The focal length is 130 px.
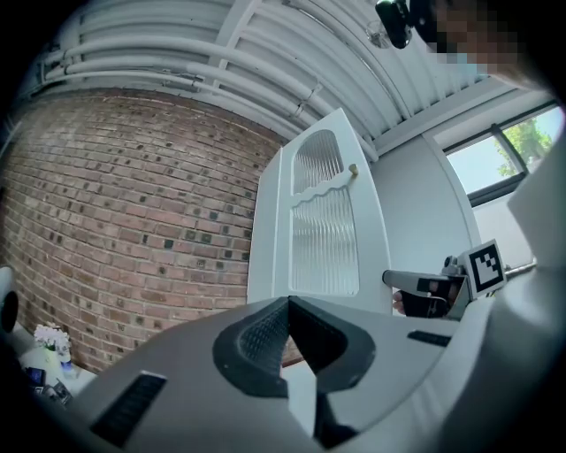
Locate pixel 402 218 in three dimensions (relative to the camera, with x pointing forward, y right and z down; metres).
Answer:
(1.088, 1.200, -0.092)

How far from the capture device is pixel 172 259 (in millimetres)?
464

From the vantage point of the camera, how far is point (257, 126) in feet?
3.17

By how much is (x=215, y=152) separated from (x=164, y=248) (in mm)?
606

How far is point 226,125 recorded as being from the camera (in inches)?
31.41

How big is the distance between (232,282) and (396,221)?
1.54 metres

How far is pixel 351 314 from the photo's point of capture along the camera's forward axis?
0.07 metres

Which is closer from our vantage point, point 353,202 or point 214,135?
point 353,202

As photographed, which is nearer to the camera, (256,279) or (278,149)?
(256,279)

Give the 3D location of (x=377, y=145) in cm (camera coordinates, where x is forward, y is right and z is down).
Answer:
(126.1, 111.4, -98.0)

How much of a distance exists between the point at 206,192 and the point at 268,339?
721mm

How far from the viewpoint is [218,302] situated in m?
0.52

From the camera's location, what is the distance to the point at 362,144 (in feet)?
3.43

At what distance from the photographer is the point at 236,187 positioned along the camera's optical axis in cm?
72.3

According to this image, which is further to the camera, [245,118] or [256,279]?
[245,118]

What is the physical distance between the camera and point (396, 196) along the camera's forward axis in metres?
1.16

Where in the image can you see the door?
(323, 231)

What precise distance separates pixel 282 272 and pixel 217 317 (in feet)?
1.07
